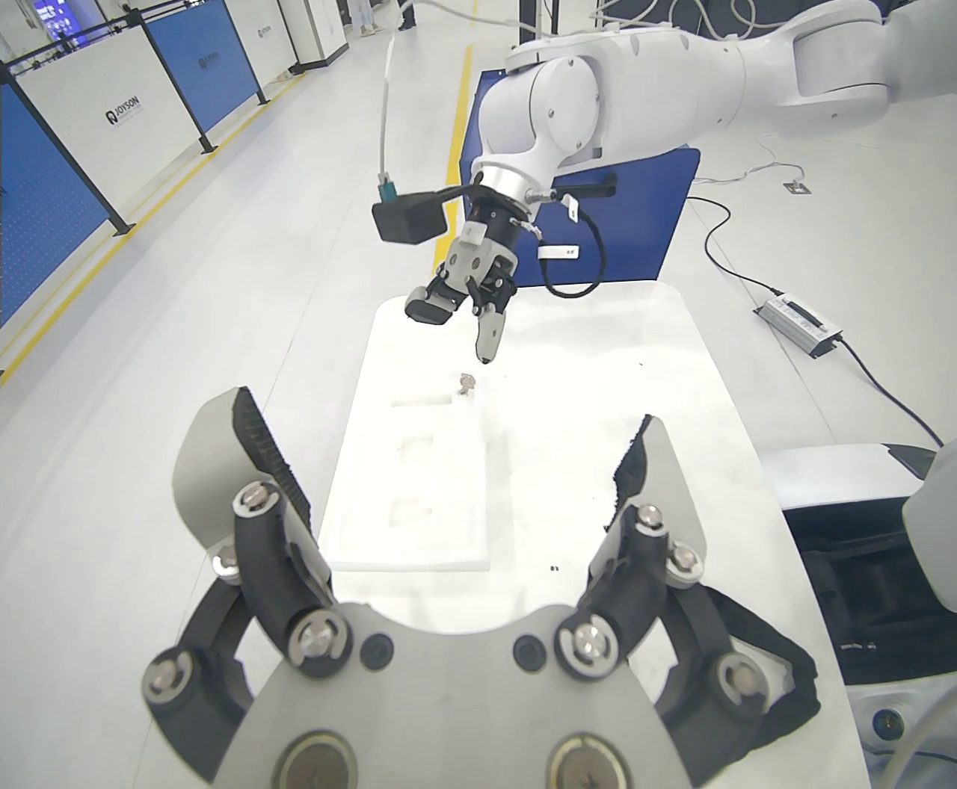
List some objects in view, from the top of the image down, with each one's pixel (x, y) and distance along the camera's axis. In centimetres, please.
white partition panel: [263, 34]; 399.0 cm
blue partition panel: [199, 45]; 308.8 cm
white partition panel: [111, 101]; 237.5 cm
blue partition panel: [637, 225]; 66.3 cm
silver power adapter: [815, 334]; 121.7 cm
white foam tray: [414, 467]; 49.1 cm

